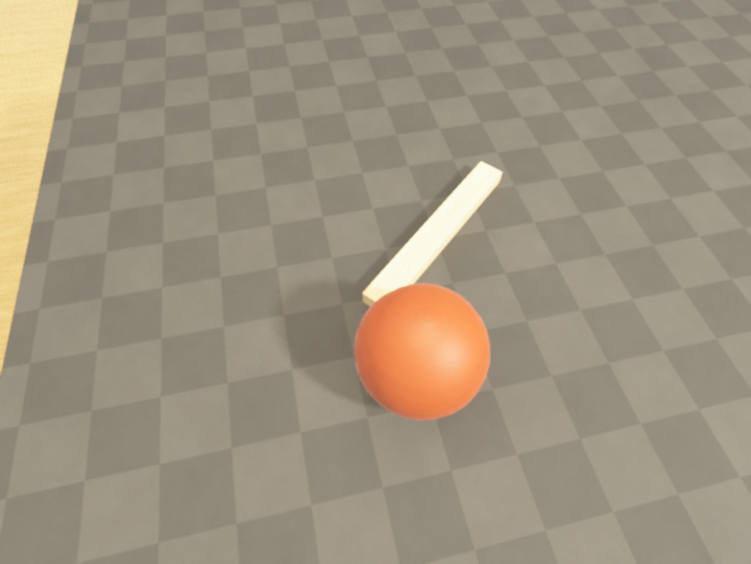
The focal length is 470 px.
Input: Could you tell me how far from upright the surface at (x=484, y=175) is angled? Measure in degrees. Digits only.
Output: 90
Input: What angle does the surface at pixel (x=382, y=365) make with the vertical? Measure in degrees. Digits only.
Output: 39
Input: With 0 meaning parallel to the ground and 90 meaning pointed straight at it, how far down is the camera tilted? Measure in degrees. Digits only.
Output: 57
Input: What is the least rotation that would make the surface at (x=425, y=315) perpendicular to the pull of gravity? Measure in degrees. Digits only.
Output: 6
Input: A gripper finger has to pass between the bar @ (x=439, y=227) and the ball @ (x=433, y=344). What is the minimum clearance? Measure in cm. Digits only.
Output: 1.5
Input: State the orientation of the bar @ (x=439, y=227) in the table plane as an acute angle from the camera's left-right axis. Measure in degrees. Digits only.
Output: 53
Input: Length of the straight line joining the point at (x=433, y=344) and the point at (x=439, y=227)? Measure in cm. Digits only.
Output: 13.6
